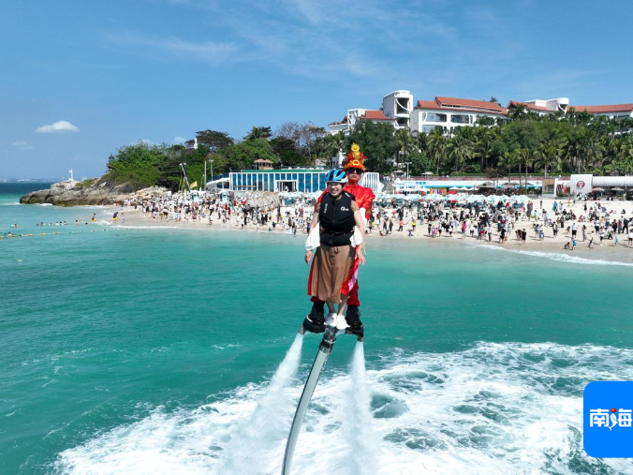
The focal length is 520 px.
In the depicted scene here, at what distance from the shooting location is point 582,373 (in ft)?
48.4

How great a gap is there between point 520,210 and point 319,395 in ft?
169

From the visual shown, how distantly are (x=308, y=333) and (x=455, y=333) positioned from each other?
5.37 meters

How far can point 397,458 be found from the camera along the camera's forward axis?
10.6 m

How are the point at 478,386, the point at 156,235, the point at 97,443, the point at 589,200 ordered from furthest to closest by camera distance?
the point at 589,200 → the point at 156,235 → the point at 478,386 → the point at 97,443

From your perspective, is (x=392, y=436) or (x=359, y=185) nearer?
(x=359, y=185)

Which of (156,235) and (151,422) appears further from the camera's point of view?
(156,235)

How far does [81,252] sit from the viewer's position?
41.8 metres

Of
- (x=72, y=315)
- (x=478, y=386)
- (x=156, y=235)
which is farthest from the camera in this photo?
(x=156, y=235)

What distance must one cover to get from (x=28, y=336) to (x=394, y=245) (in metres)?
28.6

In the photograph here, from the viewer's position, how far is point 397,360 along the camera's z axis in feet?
52.6

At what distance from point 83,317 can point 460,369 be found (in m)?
15.5

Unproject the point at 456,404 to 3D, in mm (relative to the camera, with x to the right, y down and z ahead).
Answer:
(3553, 4223, 13084)

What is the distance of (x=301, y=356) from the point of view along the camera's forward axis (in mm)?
17018

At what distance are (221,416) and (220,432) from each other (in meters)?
0.81

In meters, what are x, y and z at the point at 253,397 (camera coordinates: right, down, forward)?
(-1.62, 4.14, 13.56)

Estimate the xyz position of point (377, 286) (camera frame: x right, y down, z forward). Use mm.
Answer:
(3228, 2551, 27219)

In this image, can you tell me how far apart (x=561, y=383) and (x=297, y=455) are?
792 centimetres

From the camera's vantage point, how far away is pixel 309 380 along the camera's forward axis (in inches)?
172

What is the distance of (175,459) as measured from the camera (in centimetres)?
1073

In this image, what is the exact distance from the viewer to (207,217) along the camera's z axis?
6965 cm

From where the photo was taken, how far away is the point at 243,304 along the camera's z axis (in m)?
23.3

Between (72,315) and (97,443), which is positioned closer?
(97,443)
